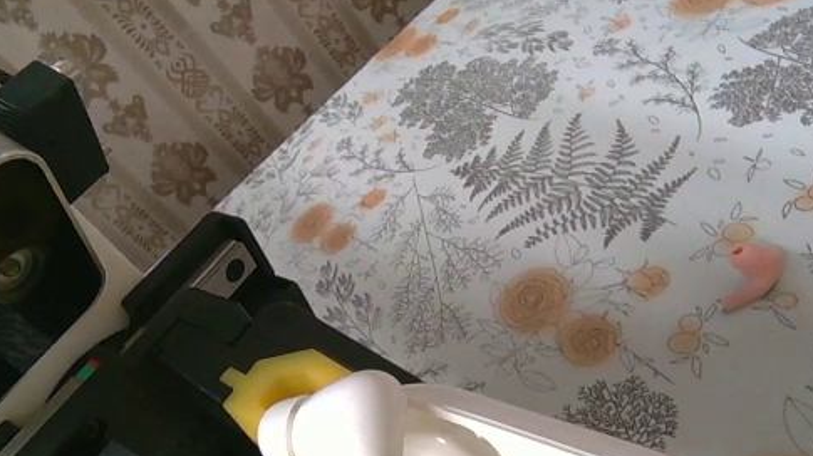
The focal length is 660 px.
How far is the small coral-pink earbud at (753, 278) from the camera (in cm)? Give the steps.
Real size ≈ 2.8 cm
Endpoints: (749, 305), (760, 243)
Apparent size = sqrt((760 - 749)^2 + (305 - 243)^2) = 63 px
Depth = focal length * real size / apparent size = 660 * 2.8 / 63 = 29.3 cm
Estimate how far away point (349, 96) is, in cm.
60.3
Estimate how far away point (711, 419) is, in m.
0.254
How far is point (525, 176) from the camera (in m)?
0.402
